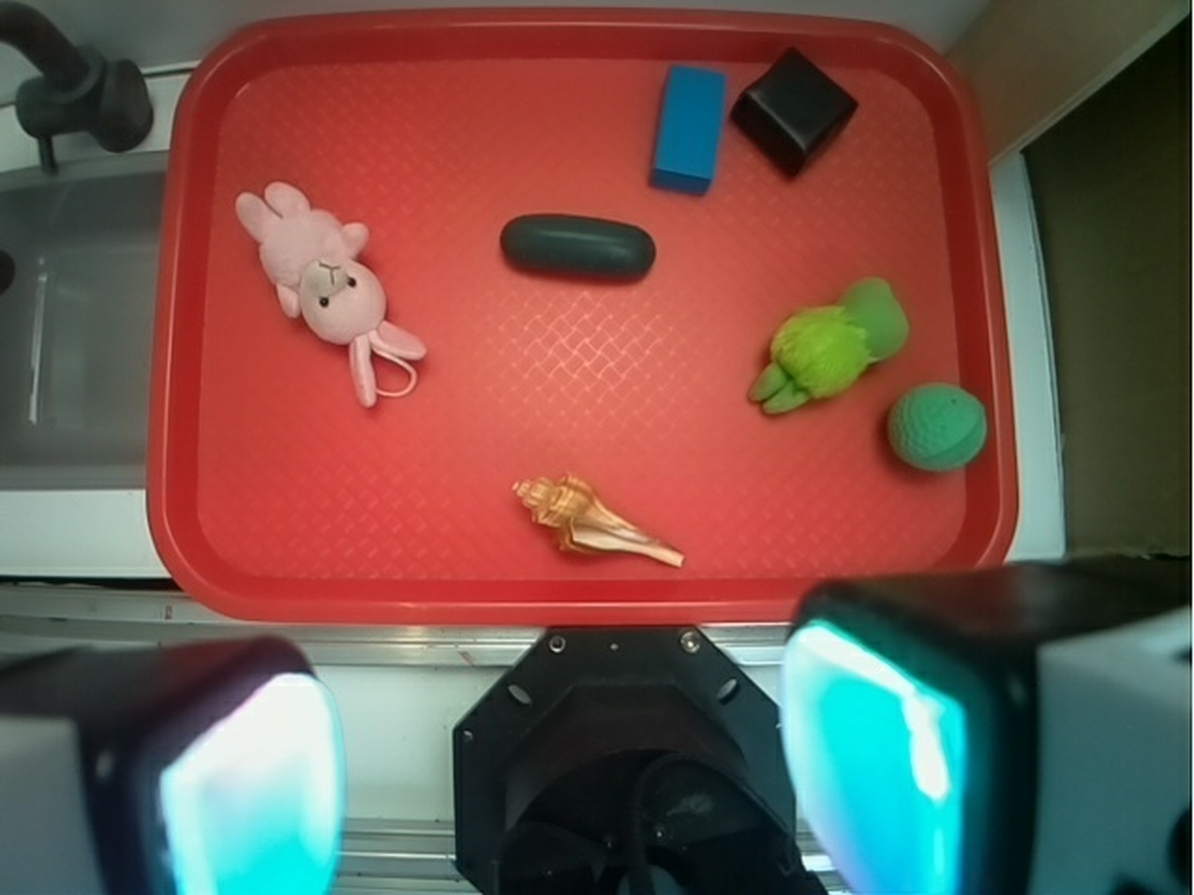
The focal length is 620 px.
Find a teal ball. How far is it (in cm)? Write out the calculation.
Location: (935, 427)
Edge pixels: (928, 384), (946, 470)
Apparent span = sqrt((946 - 928)**2 + (470 - 384)**2) = 88 px
True span ~ 3.9 cm
Distance from the camera = focal length * true span / apparent span = 620 * 3.9 / 88 = 27.5 cm
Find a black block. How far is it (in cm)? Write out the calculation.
Location: (793, 110)
Edge pixels: (758, 145), (826, 76)
Apparent span = sqrt((826 - 758)**2 + (145 - 76)**2) = 97 px
True span ~ 4.6 cm
Distance from the camera = focal length * true span / apparent span = 620 * 4.6 / 97 = 29.4 cm
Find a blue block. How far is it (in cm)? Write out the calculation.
Location: (687, 129)
Edge pixels: (659, 125), (720, 135)
Apparent span = sqrt((720 - 659)**2 + (135 - 125)**2) = 62 px
True span ~ 3.0 cm
Distance from the camera = focal length * true span / apparent span = 620 * 3.0 / 62 = 30.0 cm
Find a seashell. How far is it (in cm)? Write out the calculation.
Location: (596, 519)
Edge pixels: (578, 551), (609, 509)
Apparent span = sqrt((609 - 578)**2 + (551 - 509)**2) = 52 px
True span ~ 2.3 cm
Distance from the camera = focal length * true span / apparent span = 620 * 2.3 / 52 = 27.4 cm
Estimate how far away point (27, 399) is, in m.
0.311
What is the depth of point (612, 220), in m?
0.298
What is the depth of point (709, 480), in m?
0.289
